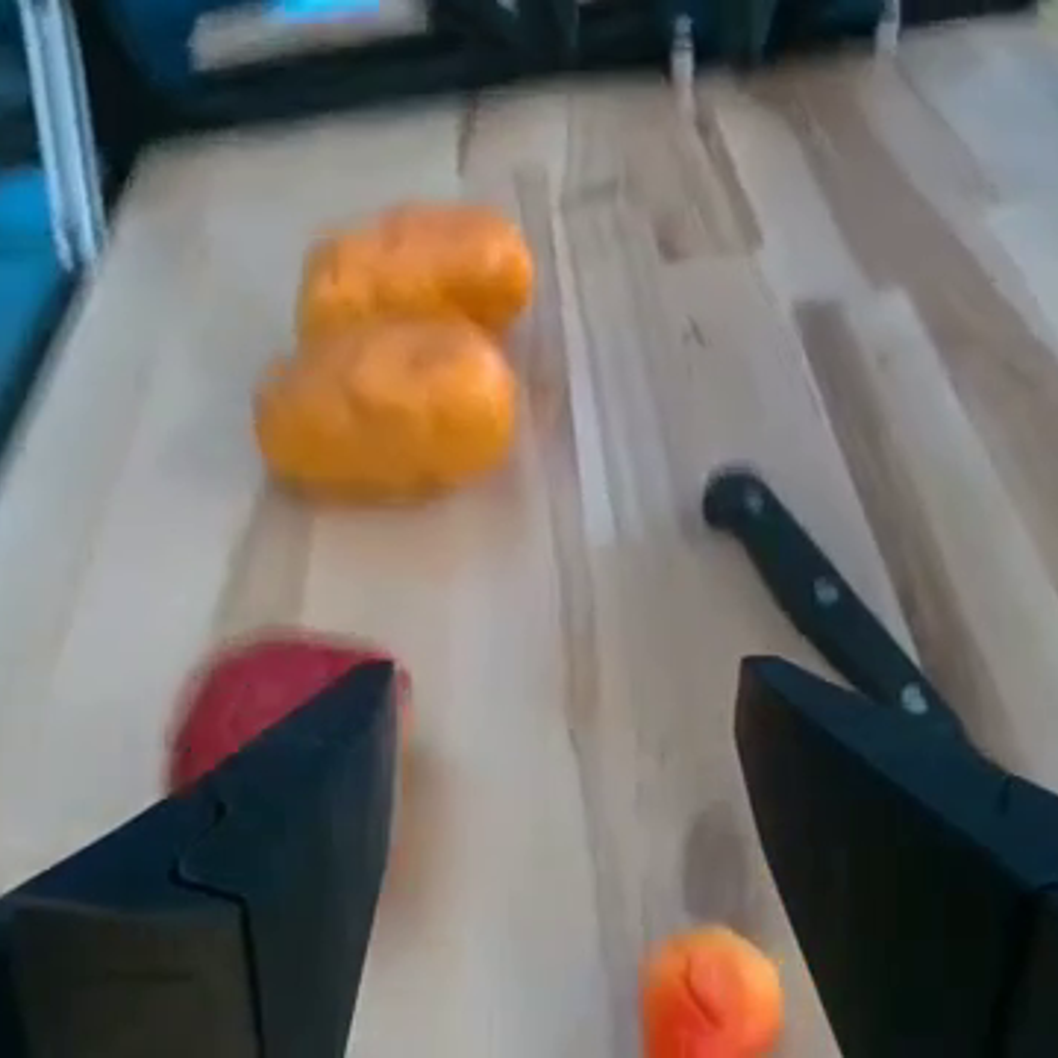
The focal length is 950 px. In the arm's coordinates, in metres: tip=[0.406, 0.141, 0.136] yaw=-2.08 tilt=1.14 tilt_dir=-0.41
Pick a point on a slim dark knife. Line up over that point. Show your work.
Slim dark knife: at (745, 509)
Spot straight below the gripper: (662, 1023)
Offset right in the picture ≈ 0.043 m
Offset up in the picture ≈ 0.147 m
Picture right, in the arm's axes = (cos(yaw), sin(yaw)) = (cos(-2.08), sin(-2.08)) = (-0.487, -0.873)
Picture up, in the arm's axes = (-sin(yaw), cos(yaw)) = (0.873, -0.487)
Move = offset right × picture right + offset up × picture up = 0.043 × (-0.487, -0.873) + 0.147 × (0.873, -0.487) = (0.107, -0.109) m
Target = tip + move = (0.406, 0.141) + (0.107, -0.109) = (0.513, 0.032) m
Length of the move = √(0.107² + (-0.109)²) = 0.153 m
Lined up to begin with (within 0.02 m)? 0.153 ≥ 0.02, so no
